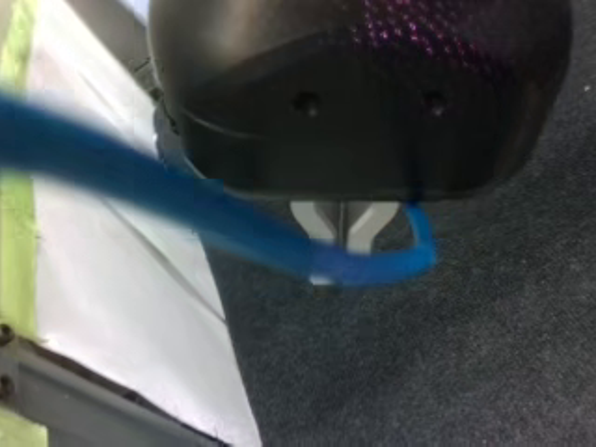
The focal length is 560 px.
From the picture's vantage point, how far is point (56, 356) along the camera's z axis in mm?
303

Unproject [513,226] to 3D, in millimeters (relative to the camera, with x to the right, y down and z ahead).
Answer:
(216, 3, 572)

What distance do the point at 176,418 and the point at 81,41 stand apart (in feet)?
1.74

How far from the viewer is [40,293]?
32.0 centimetres

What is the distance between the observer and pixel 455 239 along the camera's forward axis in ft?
1.96

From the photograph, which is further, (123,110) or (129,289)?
(123,110)

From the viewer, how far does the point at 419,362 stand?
0.52 metres

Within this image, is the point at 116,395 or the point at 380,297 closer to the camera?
the point at 116,395

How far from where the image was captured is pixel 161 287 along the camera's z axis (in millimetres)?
498

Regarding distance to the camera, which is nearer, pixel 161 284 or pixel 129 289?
pixel 129 289

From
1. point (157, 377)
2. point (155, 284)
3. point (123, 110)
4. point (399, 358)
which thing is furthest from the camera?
point (123, 110)

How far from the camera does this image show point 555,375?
1.519ft

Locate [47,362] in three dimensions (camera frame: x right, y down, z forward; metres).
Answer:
(-0.131, 0.072, 0.294)

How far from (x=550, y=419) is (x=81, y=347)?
0.36 meters

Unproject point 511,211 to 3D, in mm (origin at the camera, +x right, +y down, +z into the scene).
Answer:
(219, -12, 585)

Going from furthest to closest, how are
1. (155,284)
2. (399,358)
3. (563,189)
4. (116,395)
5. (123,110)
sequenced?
(123,110) → (563,189) → (399,358) → (155,284) → (116,395)

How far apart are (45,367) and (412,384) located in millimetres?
327

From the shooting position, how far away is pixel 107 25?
880mm

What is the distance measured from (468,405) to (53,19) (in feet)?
1.98

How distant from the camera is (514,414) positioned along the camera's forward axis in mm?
461

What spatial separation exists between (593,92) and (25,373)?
2.039 feet

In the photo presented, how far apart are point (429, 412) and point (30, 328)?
33.6 centimetres

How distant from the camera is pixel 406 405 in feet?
1.64
